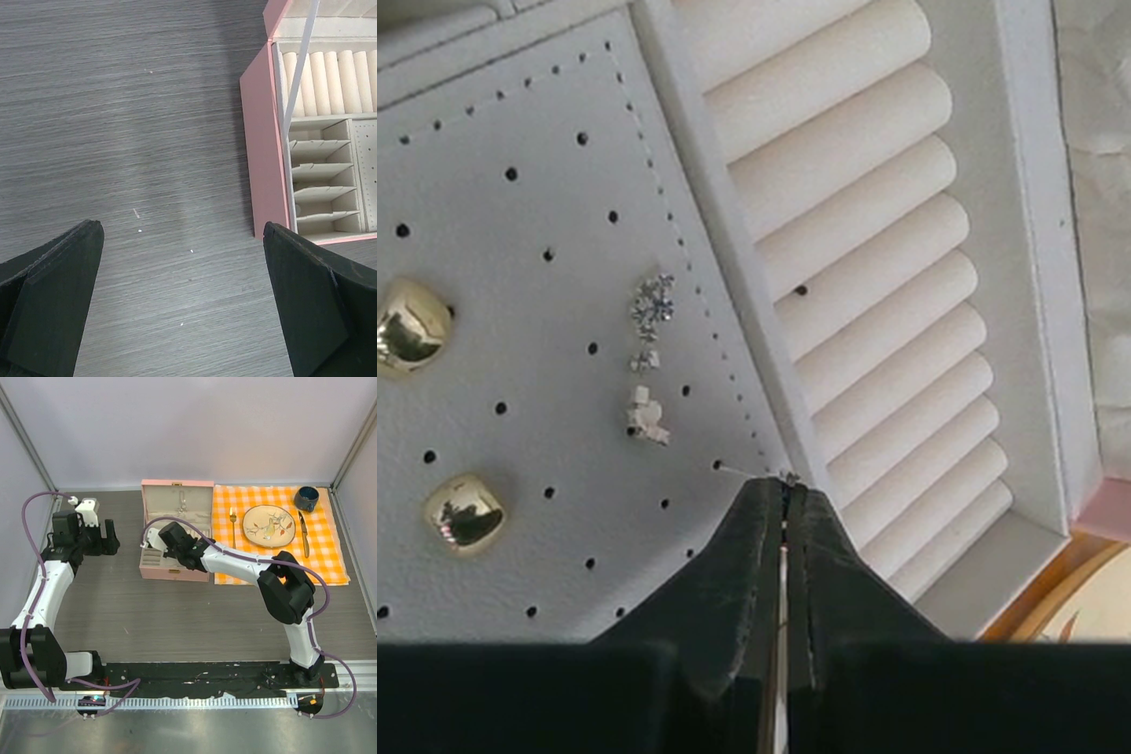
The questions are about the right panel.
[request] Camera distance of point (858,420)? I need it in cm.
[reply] 18.0
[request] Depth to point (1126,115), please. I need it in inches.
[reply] 6.5
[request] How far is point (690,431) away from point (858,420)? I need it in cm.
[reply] 4.8
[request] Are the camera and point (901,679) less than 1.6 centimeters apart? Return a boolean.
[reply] False
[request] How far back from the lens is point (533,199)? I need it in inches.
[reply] 4.6
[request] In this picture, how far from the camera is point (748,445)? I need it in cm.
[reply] 15.6
